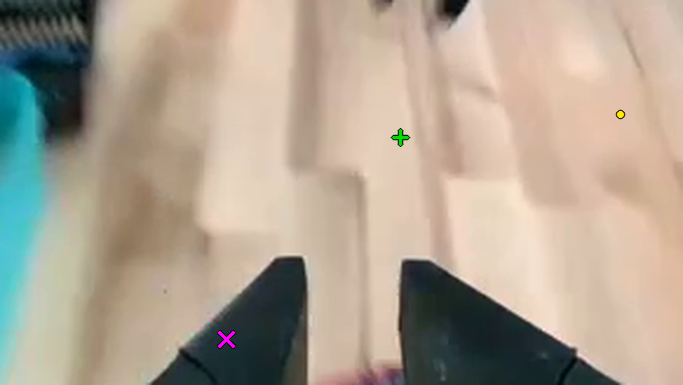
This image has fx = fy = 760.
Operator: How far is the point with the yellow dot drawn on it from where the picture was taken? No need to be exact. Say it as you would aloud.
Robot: four hundred seventy millimetres
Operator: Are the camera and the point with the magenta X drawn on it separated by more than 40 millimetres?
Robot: yes
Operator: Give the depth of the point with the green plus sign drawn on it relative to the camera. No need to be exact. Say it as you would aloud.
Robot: four hundred forty-eight millimetres
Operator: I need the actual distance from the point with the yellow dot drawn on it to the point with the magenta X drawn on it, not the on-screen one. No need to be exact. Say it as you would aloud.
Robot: four hundred thirty-five millimetres
